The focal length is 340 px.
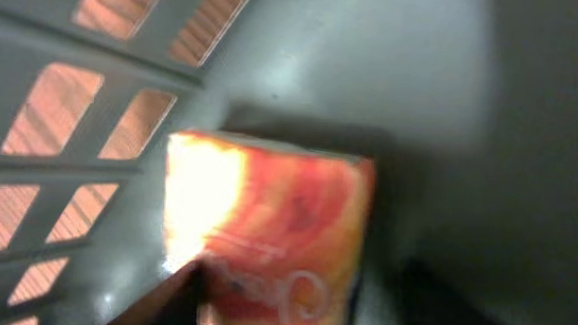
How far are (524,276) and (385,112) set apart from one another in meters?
0.053

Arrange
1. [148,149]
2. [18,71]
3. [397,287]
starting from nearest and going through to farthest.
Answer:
[18,71] → [397,287] → [148,149]

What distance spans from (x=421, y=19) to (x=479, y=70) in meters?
0.020

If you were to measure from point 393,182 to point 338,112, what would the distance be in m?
0.025

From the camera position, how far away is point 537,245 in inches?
3.11

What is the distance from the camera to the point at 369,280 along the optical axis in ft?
0.308

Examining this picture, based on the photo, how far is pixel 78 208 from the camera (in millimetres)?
125

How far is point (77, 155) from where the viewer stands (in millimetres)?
94

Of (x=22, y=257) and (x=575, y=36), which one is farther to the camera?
(x=22, y=257)

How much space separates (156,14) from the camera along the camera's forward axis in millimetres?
79

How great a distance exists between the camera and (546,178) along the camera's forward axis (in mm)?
78

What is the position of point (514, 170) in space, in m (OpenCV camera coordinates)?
(0.054, 0.002, 0.081)

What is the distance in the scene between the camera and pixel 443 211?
8.7 cm

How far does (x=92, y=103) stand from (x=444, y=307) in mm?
91

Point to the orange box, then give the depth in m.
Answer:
(275, 222), 0.080 m

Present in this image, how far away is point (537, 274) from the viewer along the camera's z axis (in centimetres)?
7.9

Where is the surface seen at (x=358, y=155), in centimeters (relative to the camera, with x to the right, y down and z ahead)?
(1.9, -0.2, 9.2)

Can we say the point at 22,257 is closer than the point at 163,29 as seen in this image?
No
